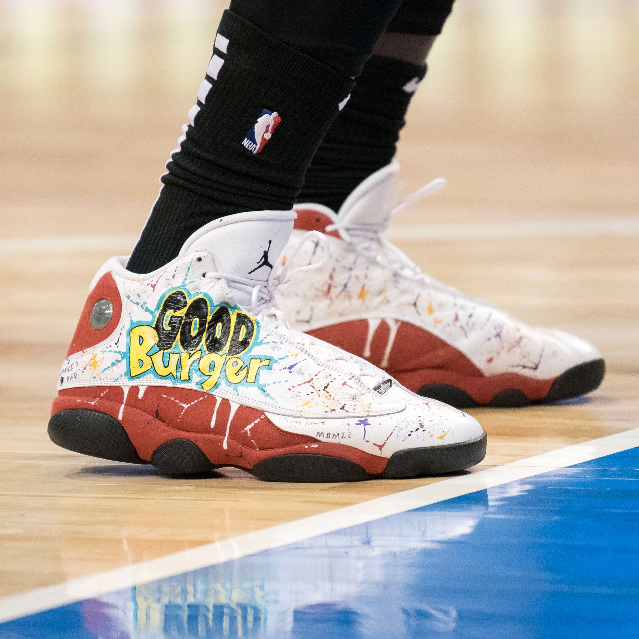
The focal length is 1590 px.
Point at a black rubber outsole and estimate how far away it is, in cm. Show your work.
Position in the image: (271, 469)
Edges: (51, 440), (476, 462)
Apparent size = √((476 - 51)² + (462 - 440)²) = 426 px
Physical size ≈ 30.8 cm
Depth = focal length · physical size / apparent size = 1590 · 30.8 / 426 = 115.0 cm
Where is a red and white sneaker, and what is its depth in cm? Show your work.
Position in the image: (237, 374)
Edges: (77, 329), (483, 450)
Apparent size = √((483 - 77)² + (450 - 329)²) = 424 px
Physical size ≈ 31.1 cm
Depth = focal length · physical size / apparent size = 1590 · 31.1 / 424 = 116.6 cm
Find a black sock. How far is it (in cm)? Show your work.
Position in the image: (232, 131)
Edges: (148, 271), (301, 52)
Apparent size = √((301 - 148)² + (271 - 52)²) = 267 px
Physical size ≈ 19.6 cm
Depth = focal length · physical size / apparent size = 1590 · 19.6 / 267 = 116.7 cm
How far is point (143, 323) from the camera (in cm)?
117.3
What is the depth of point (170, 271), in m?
1.170
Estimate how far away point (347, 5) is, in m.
1.135
